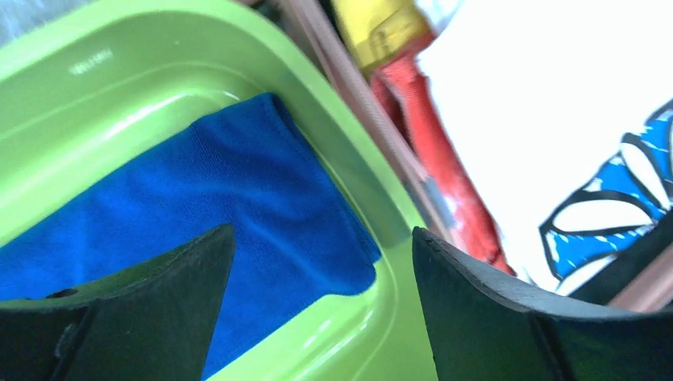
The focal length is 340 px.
In this shot, the vertical image direction of the lime-green plastic tray at <136, 65> with respect to the blue cloth at <234, 172> is up.
The gripper lines up with the blue cloth at <234, 172> by moving to the left.
Horizontal side of the lime-green plastic tray at <136, 65> where the fingertips appear: right
